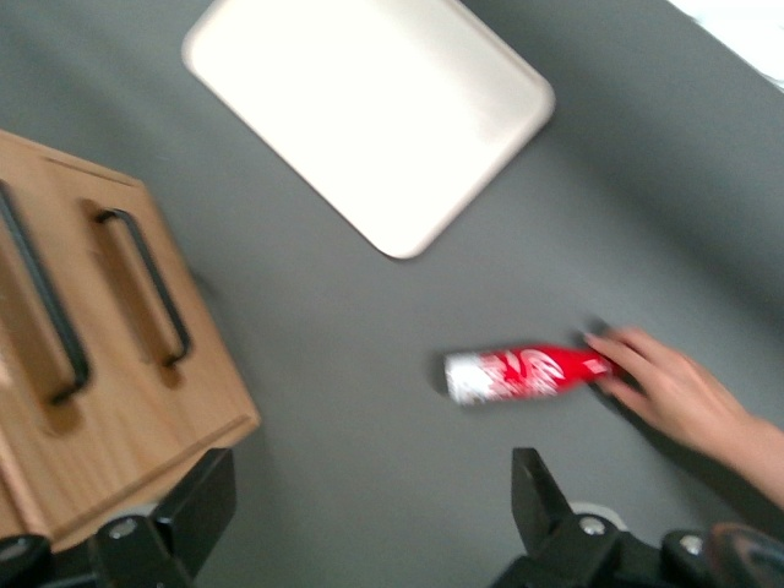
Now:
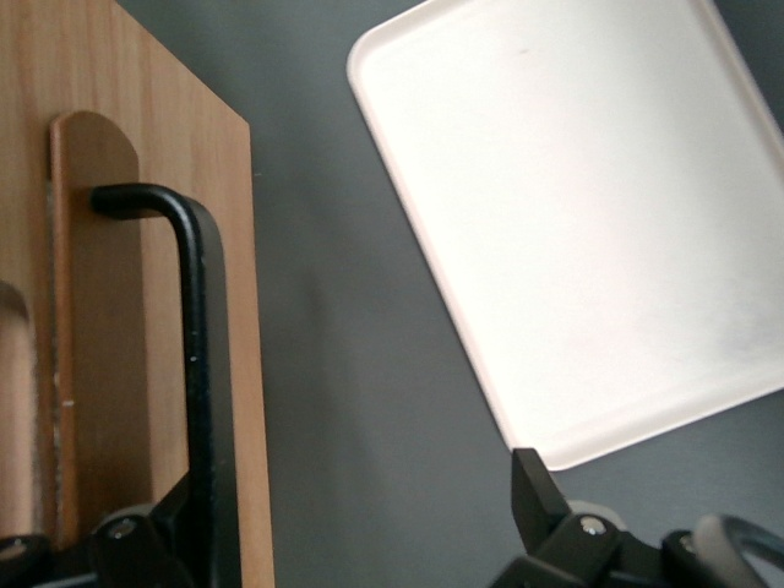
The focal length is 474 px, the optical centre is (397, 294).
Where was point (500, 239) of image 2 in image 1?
[324, 127]
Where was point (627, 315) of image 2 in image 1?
[418, 140]
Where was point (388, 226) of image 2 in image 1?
[252, 149]
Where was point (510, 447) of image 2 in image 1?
[383, 252]
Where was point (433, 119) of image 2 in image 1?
[251, 70]
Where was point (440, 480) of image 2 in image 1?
[351, 293]
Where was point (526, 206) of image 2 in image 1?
[331, 100]
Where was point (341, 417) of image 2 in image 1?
[274, 283]
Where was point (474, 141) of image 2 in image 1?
[283, 73]
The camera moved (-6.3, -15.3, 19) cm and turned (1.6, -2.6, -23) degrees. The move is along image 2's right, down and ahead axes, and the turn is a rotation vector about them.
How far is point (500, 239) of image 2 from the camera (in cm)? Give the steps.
Same point in image 1: (324, 127)
Lens distortion: small
With the camera's turn undone = (324, 127) rotated by (-1.6, 2.6, 23) degrees = (413, 131)
Disparity in y = 131 - 239 = -108 px
Pixels from centre = 131 - 294 = -163 px
Depth = (focal length * move down - pixels from centre * move ahead) / disparity = (474 * (-15.3) - (-163) * 19) / (-108) = (-7252.2 - (-3097)) / (-108) = -4155.2 / (-108) = 38.5 cm
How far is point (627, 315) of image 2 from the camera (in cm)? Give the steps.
Same point in image 1: (418, 140)
Lens distortion: small
With the camera's turn undone = (418, 140) rotated by (-1.6, 2.6, 23) degrees = (495, 178)
Disparity in y = 178 - 315 = -137 px
Pixels from centre = 178 - 294 = -116 px
Depth = (focal length * move down - pixels from centre * move ahead) / disparity = (474 * (-15.3) - (-116) * 19) / (-137) = (-7252.2 - (-2204)) / (-137) = -5048.2 / (-137) = 36.8 cm
